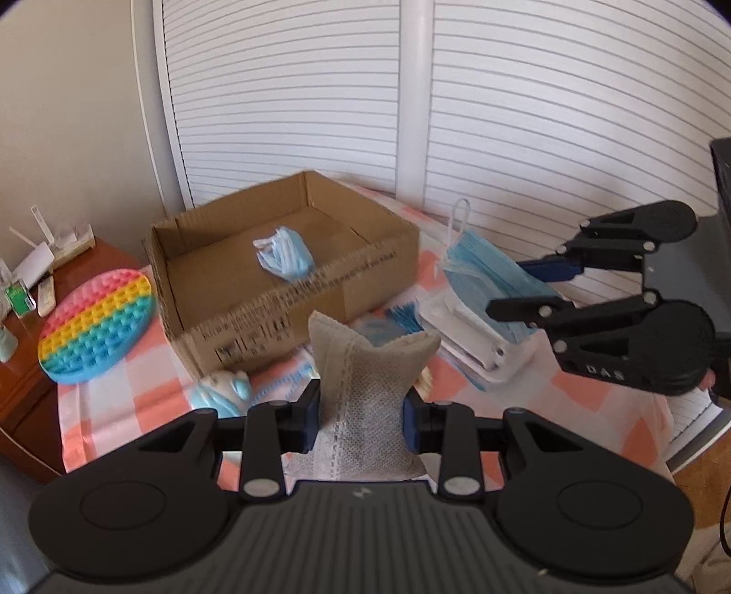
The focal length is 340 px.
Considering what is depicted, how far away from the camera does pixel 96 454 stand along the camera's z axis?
0.222 metres

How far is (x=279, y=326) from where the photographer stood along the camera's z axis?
28.8cm

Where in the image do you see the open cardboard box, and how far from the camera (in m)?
(293, 293), 0.277 m

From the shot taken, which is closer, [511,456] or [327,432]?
[511,456]

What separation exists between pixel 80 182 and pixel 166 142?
11.68 inches

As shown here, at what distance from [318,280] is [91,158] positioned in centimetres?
86.2

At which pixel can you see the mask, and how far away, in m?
(484, 270), 0.221 m

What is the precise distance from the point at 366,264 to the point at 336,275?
32 millimetres

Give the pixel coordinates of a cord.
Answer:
(283, 383)

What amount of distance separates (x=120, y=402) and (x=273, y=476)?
0.309 meters

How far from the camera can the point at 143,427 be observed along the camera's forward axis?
0.252 meters

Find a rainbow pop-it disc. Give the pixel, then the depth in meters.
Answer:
(96, 315), 0.343 meters

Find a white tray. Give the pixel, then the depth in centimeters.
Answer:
(475,343), 30.3 centimeters

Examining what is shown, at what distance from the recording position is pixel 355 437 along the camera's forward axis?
0.126 meters

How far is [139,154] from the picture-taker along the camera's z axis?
76.9 centimetres

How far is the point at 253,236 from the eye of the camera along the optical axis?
0.460 m

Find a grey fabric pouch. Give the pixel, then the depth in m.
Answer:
[366, 389], 0.129 m

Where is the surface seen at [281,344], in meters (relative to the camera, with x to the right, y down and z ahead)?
(-0.071, 0.034, 0.301)

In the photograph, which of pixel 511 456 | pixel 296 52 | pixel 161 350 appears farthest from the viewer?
pixel 296 52

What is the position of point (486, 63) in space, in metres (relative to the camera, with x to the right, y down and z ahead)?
(0.173, -0.334, 0.354)

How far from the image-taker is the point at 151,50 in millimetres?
609

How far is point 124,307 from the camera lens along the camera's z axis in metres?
0.355

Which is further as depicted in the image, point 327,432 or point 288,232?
point 288,232
